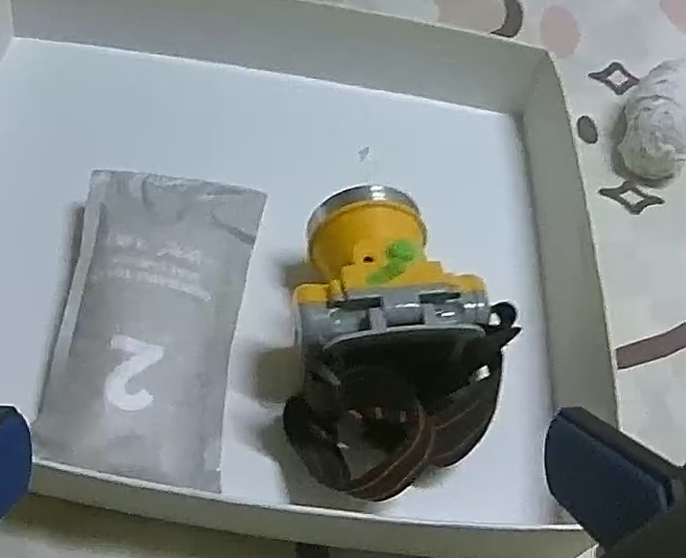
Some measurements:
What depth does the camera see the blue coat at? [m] Blue coat not visible.
Say the depth of the crumpled wad. [m] 0.368 m.
which one is more distant the spot at pixel (527, 74) or the shallow tray at pixel (572, 191) The spot at pixel (527, 74).
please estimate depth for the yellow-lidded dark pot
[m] Not visible.
hey which is further back, the headlamp or the spot at pixel (662, 105) The spot at pixel (662, 105).
Point to a flat pouch, then give the depth in m. (149, 321), 0.291 m
